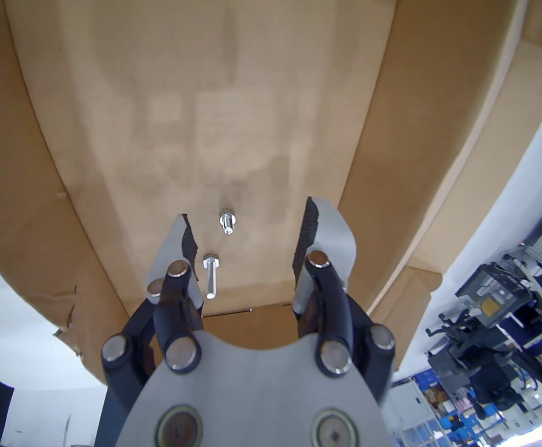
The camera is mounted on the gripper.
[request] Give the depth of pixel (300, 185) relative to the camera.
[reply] 16.0 cm
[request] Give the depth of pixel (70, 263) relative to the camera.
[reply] 12.9 cm
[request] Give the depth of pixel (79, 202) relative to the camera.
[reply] 13.3 cm
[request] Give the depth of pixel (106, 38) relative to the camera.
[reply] 9.2 cm
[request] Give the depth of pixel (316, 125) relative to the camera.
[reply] 13.6 cm
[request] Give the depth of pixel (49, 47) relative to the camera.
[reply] 8.8 cm
